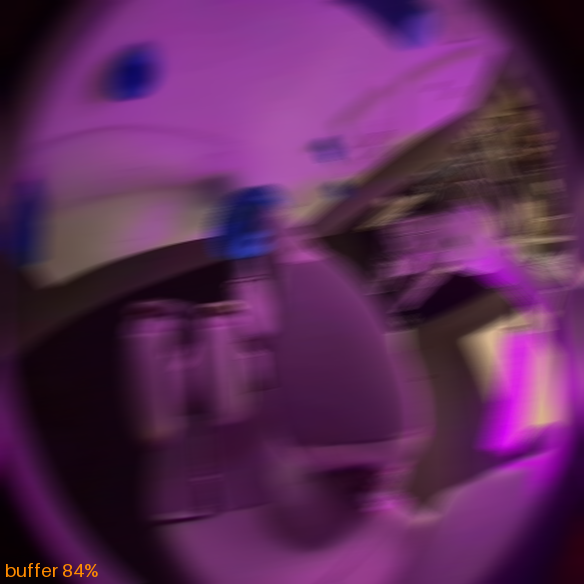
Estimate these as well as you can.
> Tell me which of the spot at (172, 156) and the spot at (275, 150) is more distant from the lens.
the spot at (275, 150)
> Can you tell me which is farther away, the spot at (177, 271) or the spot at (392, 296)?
the spot at (392, 296)
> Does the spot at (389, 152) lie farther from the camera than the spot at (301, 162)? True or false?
true
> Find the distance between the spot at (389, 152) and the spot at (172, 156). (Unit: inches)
10.5 inches
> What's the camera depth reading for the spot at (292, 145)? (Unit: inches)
4.5 inches
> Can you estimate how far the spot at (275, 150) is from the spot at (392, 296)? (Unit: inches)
125.8 inches
